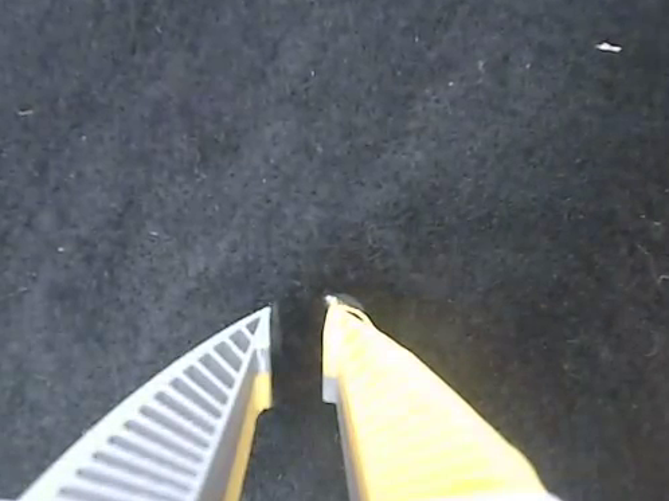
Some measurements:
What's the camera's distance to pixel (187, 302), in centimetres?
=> 13.0
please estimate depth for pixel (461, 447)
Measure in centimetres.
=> 8.8
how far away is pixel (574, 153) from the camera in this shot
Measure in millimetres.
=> 128
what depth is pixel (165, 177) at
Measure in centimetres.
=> 12.6
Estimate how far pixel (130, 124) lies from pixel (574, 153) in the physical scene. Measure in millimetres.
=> 91
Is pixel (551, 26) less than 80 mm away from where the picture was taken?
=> No
